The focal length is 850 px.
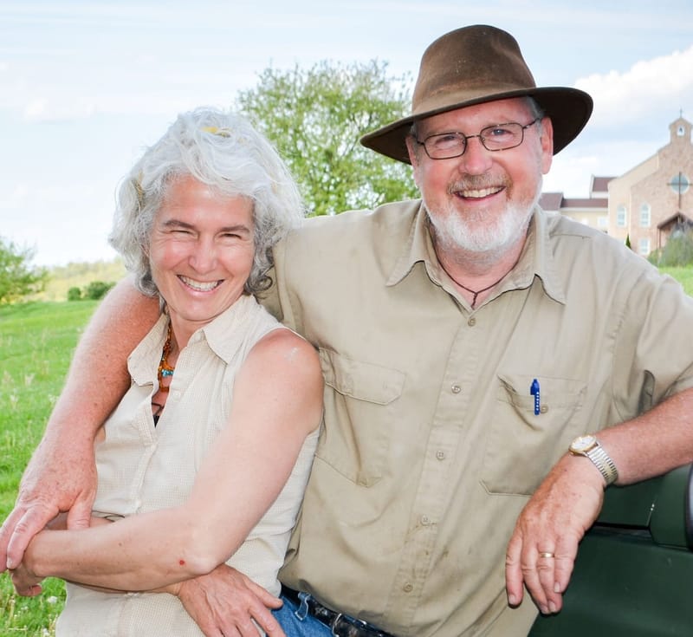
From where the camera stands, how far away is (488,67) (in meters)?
2.63

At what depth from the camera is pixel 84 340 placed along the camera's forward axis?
279cm

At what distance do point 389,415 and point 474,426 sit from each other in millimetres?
246

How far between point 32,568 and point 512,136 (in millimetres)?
1860

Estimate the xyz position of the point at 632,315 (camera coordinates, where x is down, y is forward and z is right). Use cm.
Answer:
(-1, 243, 82)

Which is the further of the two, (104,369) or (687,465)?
(104,369)

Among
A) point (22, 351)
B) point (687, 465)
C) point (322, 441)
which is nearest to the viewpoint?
point (687, 465)

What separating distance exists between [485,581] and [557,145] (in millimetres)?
1528

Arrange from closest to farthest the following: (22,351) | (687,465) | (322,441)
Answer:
1. (687,465)
2. (322,441)
3. (22,351)

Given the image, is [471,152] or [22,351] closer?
[471,152]

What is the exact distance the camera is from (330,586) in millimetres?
2490

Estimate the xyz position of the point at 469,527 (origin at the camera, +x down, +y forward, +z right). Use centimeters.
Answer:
(59, 239, 35)

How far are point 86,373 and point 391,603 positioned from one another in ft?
3.83

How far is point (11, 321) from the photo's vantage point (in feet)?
47.5

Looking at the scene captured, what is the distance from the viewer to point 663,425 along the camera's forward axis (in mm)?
2260

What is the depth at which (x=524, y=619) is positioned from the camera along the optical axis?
2.41 m

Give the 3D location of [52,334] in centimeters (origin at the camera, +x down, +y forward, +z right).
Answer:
(22, 1137, -395)

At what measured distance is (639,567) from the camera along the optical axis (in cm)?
202

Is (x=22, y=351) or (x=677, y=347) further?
(x=22, y=351)

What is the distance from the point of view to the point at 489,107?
8.48 ft

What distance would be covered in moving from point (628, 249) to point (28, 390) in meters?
6.22

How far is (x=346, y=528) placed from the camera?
2457 mm

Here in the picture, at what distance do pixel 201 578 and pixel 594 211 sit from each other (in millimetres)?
49676
